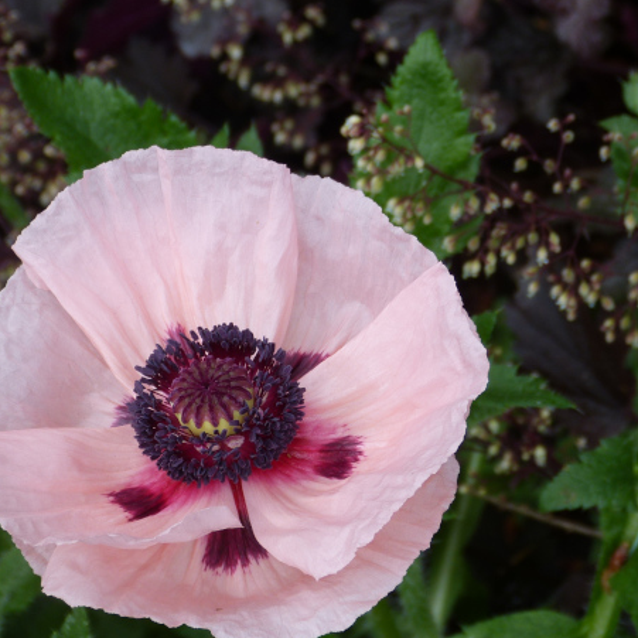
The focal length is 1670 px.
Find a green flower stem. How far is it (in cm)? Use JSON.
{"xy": [454, 546], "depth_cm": 48.9}
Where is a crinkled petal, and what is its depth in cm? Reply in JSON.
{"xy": [249, 587], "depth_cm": 34.0}
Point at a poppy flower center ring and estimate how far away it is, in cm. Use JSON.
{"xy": [215, 405], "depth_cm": 36.2}
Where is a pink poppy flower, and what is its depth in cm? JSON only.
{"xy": [219, 398], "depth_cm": 36.3}
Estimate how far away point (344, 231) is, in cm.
35.5
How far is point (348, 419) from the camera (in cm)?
36.3
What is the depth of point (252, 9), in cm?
53.2
